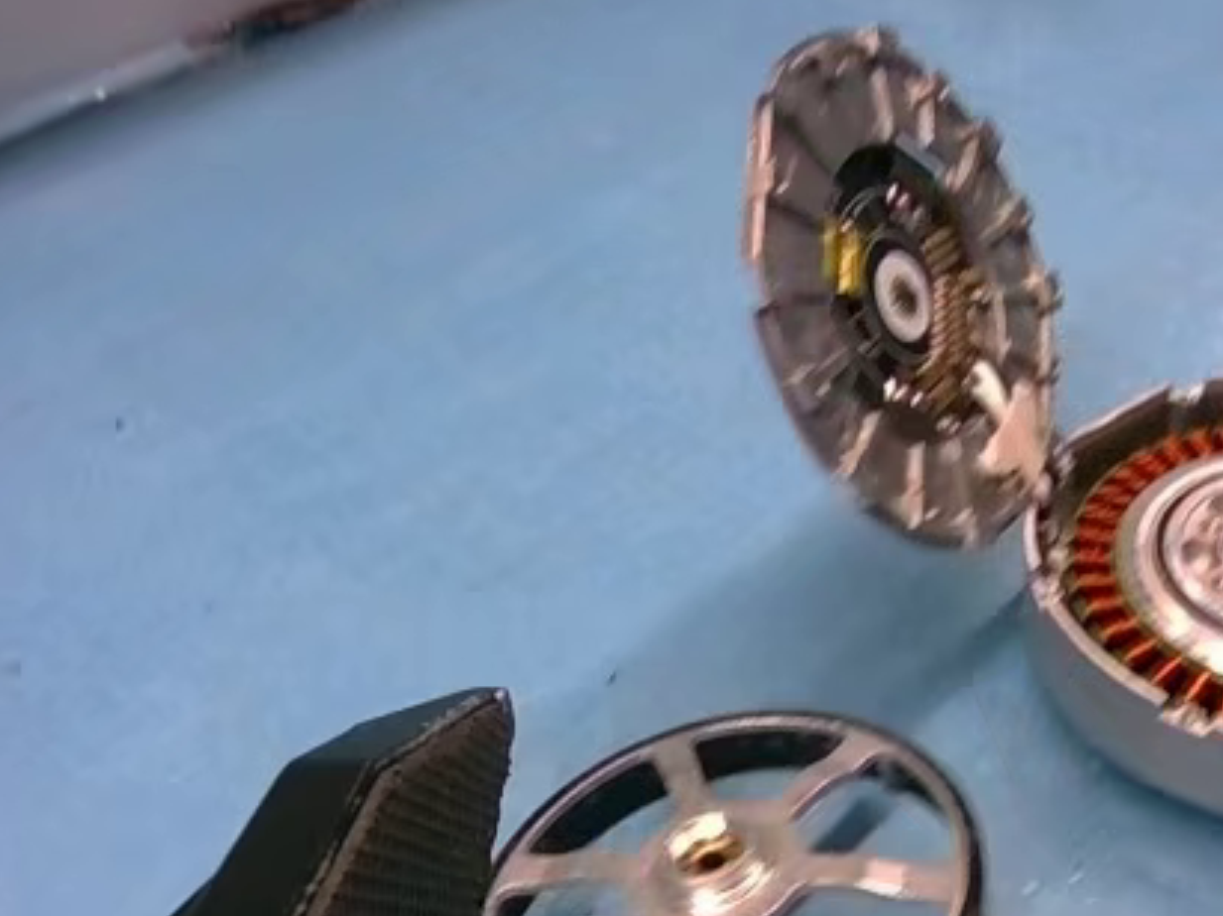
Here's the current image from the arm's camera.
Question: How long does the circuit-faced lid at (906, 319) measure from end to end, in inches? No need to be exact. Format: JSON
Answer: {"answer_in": 4}

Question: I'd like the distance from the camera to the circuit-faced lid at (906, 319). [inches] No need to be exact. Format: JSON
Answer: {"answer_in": 8}

